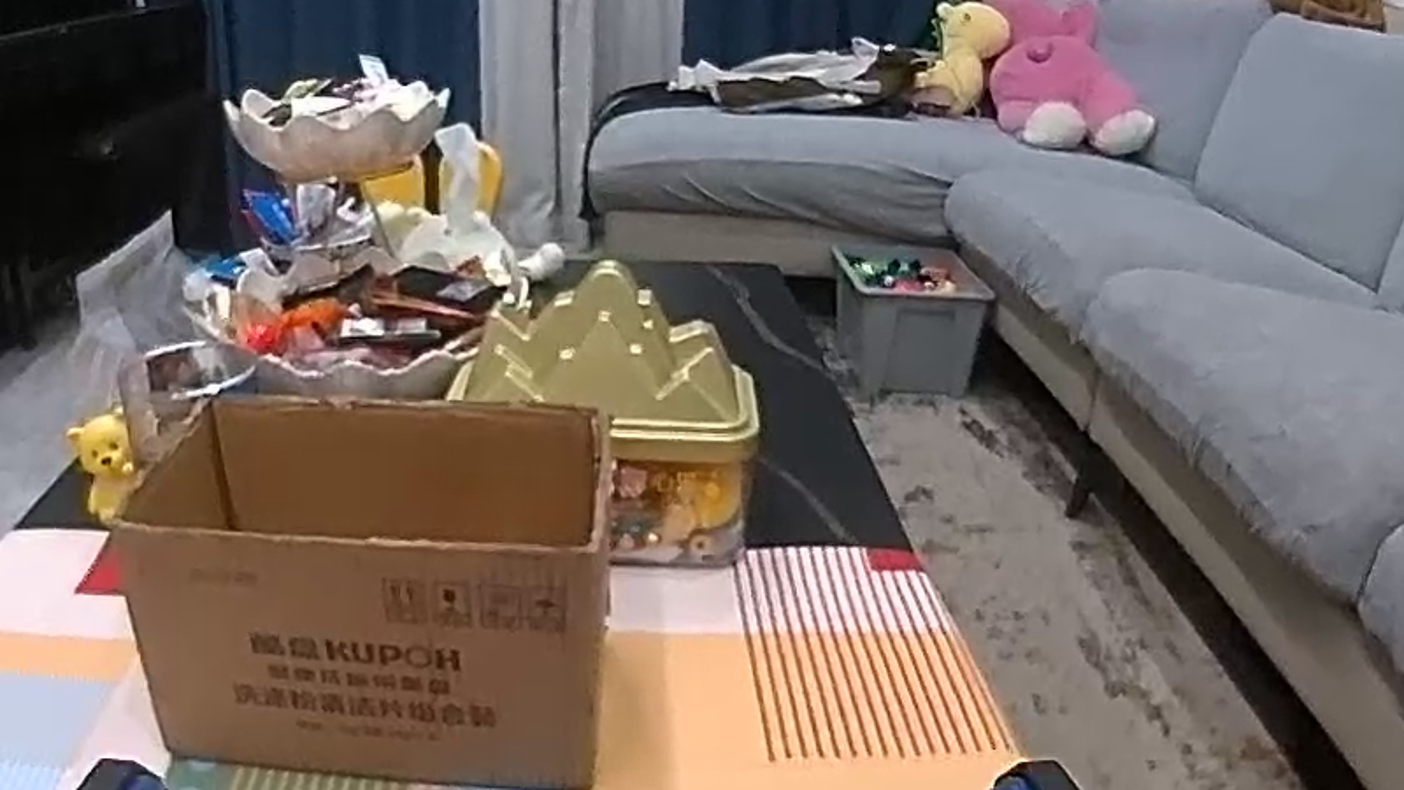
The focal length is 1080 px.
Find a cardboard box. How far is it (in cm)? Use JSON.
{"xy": [381, 592], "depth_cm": 48.0}
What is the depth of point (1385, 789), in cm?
78.9
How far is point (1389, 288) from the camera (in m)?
1.39
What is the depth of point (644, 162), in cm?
217.7
